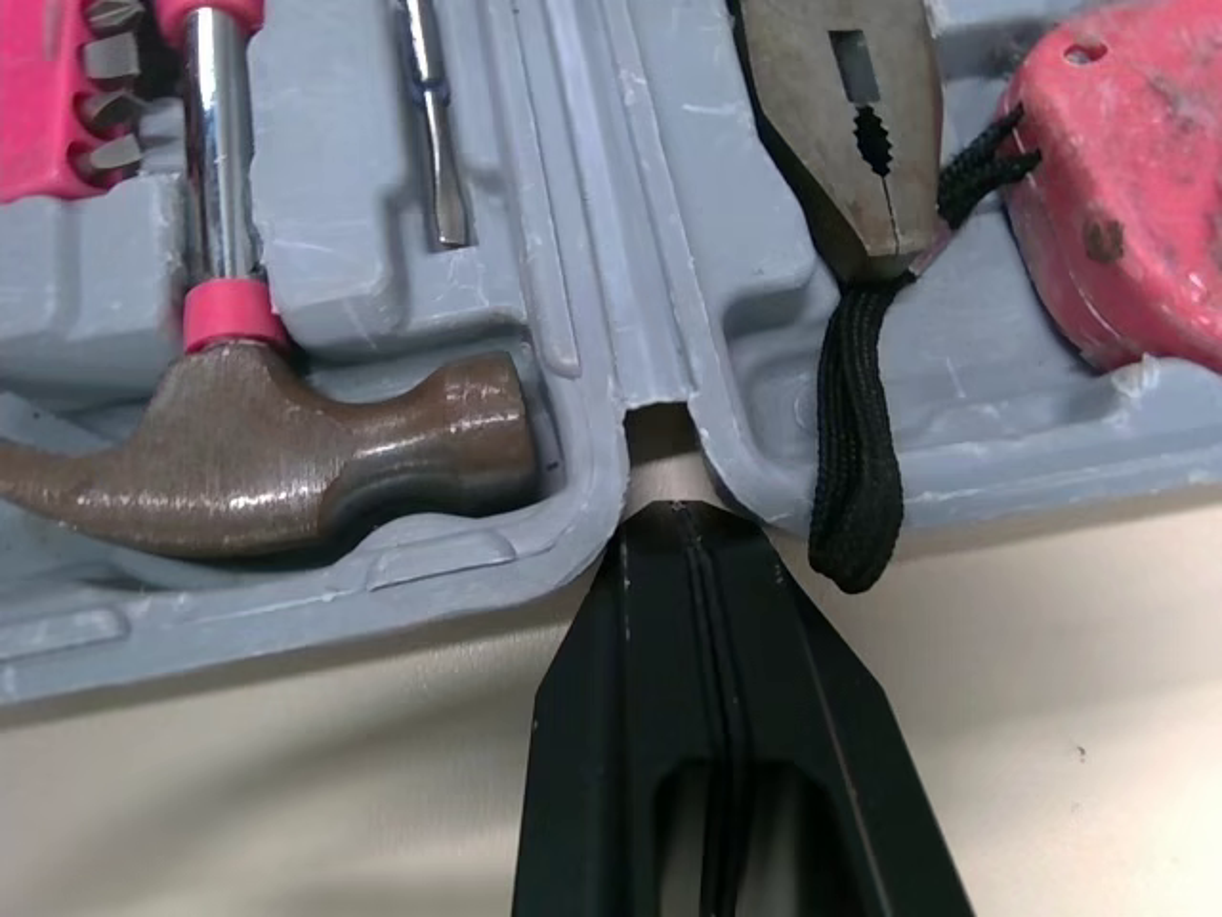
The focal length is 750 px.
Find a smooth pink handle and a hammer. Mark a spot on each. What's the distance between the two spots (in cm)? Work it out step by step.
Smooth pink handle: pixel (222, 310), depth ≈ 9.3 cm
Hammer: pixel (243, 463), depth ≈ 8.7 cm
Difference in the image plane ≈ 2.0 cm
Depth difference = 9.3 − 8.7 = 0.6 cm
Total distance = √(difference in the image plane² + depth difference²) = √(2.0² + 0.6²) = 2.1 cm
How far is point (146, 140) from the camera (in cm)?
10.6
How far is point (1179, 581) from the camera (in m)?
0.098
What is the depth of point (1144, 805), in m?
0.094
